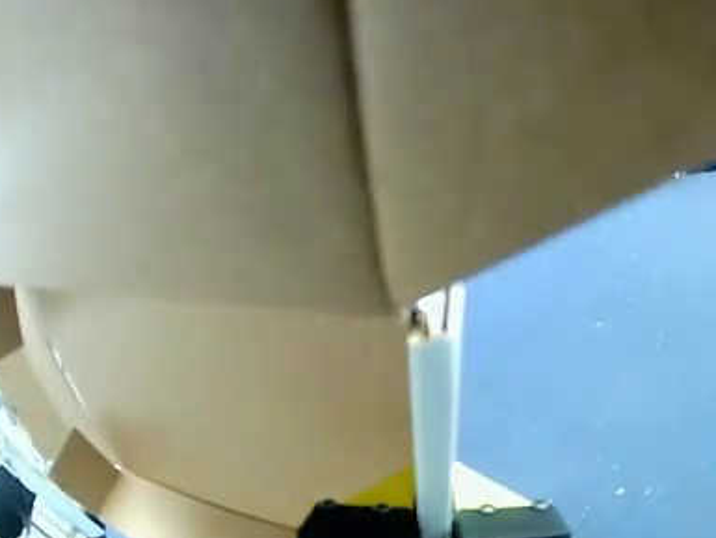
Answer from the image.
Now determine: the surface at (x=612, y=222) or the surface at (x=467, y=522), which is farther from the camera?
surface at (x=612, y=222)
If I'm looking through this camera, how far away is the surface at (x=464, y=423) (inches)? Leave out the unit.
10.1
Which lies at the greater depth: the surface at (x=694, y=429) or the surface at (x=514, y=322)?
surface at (x=514, y=322)
